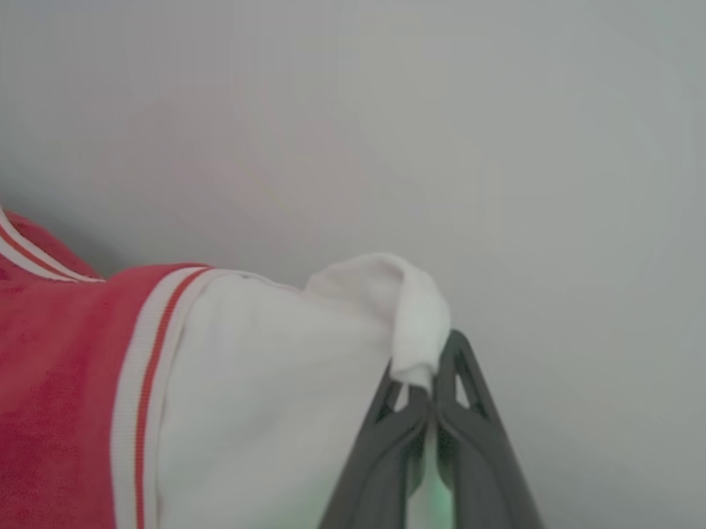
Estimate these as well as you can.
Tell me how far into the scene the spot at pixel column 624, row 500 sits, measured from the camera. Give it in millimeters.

Somewhere near 390 millimeters.

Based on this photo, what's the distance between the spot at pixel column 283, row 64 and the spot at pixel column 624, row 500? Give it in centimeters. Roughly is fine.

~44 centimeters

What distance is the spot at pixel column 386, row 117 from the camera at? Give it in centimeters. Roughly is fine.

29 centimeters or so.

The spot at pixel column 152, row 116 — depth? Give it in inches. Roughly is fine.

About 14 inches from the camera.

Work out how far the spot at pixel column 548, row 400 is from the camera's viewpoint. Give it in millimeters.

Maybe 369 millimeters.

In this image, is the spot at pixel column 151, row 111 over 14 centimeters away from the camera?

yes

